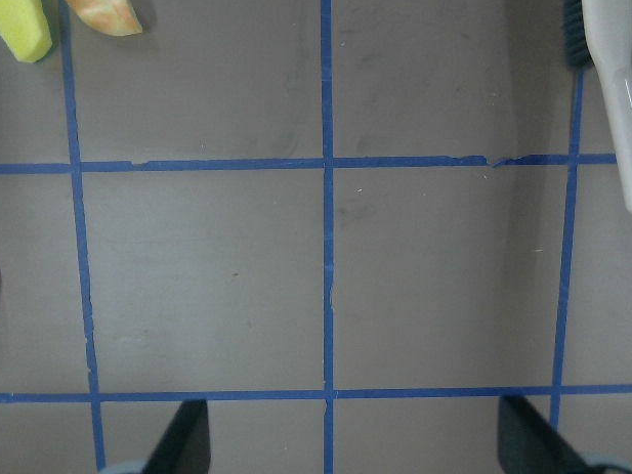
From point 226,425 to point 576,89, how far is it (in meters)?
0.486

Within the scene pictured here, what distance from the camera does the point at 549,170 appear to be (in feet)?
1.506

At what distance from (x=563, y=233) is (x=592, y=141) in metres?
0.093

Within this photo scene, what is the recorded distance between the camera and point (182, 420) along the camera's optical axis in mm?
130

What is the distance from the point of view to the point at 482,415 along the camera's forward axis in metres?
0.502

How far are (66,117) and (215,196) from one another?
160 mm

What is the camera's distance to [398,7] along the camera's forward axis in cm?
43.5

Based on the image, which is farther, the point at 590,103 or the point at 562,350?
the point at 562,350

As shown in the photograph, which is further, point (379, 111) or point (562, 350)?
point (562, 350)

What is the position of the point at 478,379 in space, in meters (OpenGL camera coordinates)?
(0.170, -0.149, -0.495)

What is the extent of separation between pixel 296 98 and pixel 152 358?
0.991ft

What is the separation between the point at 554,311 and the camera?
482 mm

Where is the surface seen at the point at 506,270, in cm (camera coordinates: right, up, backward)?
(19.2, -3.4, -47.6)

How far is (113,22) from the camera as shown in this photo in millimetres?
420

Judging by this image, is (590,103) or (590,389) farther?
(590,389)

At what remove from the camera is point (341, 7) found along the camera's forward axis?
1.428ft

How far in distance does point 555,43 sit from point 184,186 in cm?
37.7

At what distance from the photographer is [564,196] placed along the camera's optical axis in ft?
1.519

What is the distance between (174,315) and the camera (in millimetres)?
485

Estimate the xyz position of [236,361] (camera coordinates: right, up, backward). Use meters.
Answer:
(-0.083, -0.130, -0.493)

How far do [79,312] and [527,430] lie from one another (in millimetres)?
468
